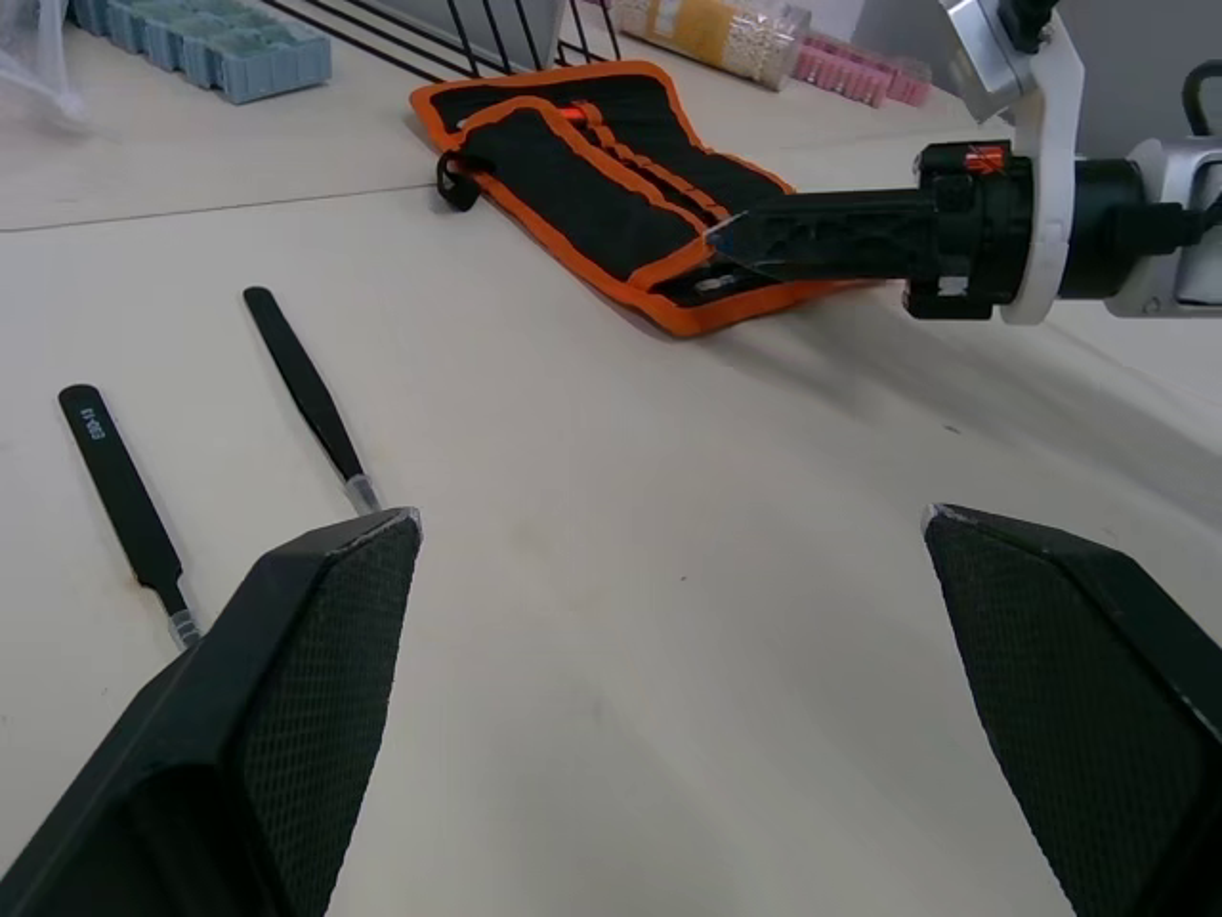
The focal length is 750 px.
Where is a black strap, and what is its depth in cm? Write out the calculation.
Position in the image: (455, 186)
Endpoints: (437, 167), (480, 188)
Apparent span = √((480 − 437)² + (188 − 167)²) = 48 px
Physical span ≈ 2.1 cm
Distance = focal length × physical span ÷ apparent span = 750 × 2.1 ÷ 48 = 32.8 cm
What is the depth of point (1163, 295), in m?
0.251
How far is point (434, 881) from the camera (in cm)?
12.9
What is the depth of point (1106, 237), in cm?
24.2
